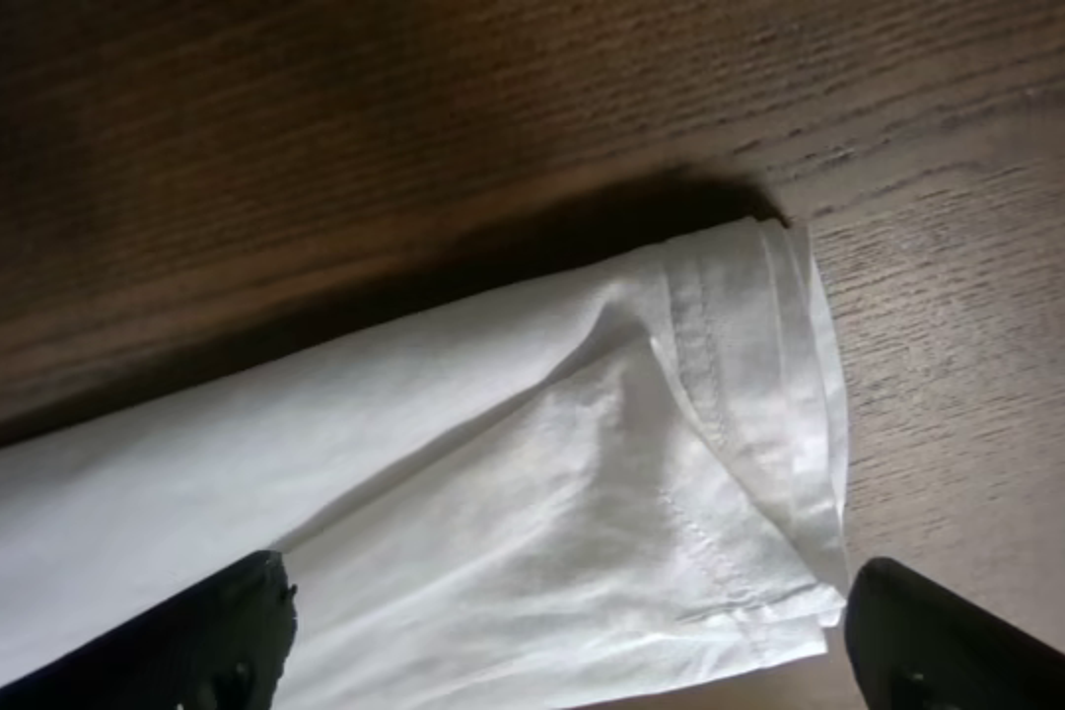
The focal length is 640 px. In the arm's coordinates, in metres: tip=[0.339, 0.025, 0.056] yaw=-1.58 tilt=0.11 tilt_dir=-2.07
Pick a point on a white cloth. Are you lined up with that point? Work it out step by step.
White cloth: pixel (533, 470)
Going straight down, the gripper lands at: (549, 415)
Offset right in the picture ≈ -0.003 m
Offset up in the picture ≈ -0.014 m
Picture right, in the arm's axes = (cos(yaw), sin(yaw)) = (cos(-1.58), sin(-1.58)) = (-0.009, -1.000)
Picture up, in the arm's axes = (-sin(yaw), cos(yaw)) = (1.000, -0.009)
Move = offset right · picture right + offset up · picture up = -0.003 · (-0.009, -1.000) + (-0.014) · (1.000, -0.009) = (-0.014, 0.003) m
Goal = tip + move = (0.339, 0.025) + (-0.014, 0.003) = (0.325, 0.028) m
Distance to move = √((-0.014)² + 0.003²) = 0.014 m
Lined up (within 0.02 m)? 0.014 < 0.02, so yes
